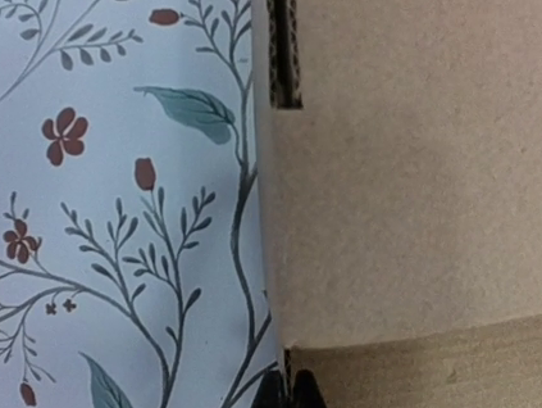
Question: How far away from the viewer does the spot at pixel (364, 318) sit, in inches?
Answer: 2.4 inches.

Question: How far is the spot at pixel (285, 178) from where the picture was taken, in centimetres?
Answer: 6.2 centimetres.

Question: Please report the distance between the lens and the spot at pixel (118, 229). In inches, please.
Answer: 4.8 inches.

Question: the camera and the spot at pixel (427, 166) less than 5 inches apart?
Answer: Yes.

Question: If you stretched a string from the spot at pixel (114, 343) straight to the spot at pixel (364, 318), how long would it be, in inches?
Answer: 3.4 inches.

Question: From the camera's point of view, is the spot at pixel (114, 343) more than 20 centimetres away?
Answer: No.

